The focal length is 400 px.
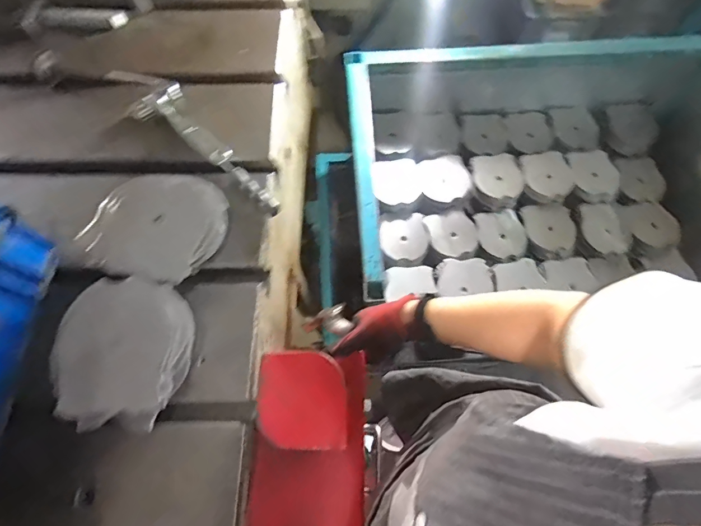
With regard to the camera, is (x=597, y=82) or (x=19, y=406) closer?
(x=19, y=406)

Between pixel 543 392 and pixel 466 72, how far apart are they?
0.95 m

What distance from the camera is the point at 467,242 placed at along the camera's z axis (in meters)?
1.09

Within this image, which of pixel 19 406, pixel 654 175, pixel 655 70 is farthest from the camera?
pixel 654 175

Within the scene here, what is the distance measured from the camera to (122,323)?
1.761 feet

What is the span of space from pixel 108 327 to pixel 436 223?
32.45 inches

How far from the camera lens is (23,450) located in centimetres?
62.0

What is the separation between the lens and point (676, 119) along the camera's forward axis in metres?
1.11

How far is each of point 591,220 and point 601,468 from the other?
3.603 feet

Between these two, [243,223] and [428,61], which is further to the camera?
[428,61]

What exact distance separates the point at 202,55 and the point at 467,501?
89.2 centimetres

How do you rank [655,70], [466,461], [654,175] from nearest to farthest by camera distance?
[466,461] → [655,70] → [654,175]

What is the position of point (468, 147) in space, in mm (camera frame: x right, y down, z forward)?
(362, -352, 1203)

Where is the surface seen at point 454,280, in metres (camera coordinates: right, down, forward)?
(0.274, 0.047, 1.038)

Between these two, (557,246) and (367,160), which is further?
(557,246)

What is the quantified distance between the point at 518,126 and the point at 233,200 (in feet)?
3.03

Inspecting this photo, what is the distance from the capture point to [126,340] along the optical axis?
534 millimetres

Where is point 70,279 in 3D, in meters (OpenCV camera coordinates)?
(-0.453, 0.027, 0.690)

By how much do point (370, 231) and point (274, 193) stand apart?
0.691ft

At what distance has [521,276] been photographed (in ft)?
3.48

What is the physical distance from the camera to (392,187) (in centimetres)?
117.3

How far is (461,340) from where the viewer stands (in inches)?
18.30

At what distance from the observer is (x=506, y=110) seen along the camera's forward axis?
1.23 m
